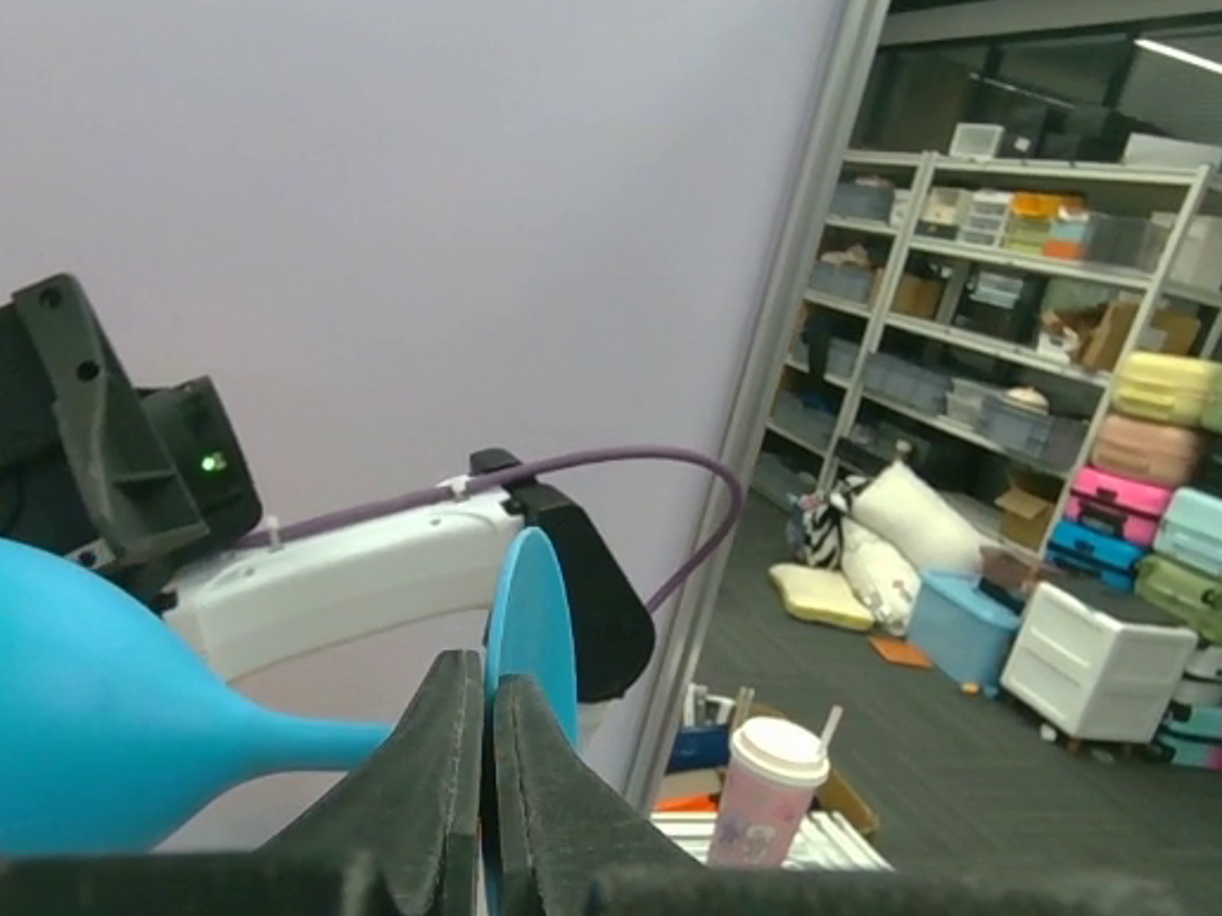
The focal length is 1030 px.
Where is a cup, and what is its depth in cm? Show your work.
Pixel: (777, 777)
Opposite edges: (724, 787), (810, 804)
Span in the image = √((810 − 724)² + (804 − 787)²) = 88 px
Real span ≈ 7.6 cm
Depth = focal length × real span ÷ span in the image = 1030 × 7.6 ÷ 88 = 89.0 cm
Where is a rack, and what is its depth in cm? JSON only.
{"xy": [1208, 191], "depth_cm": 365.0}
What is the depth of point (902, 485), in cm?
426.4
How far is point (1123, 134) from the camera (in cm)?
416.5
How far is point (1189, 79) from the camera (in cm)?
407.4
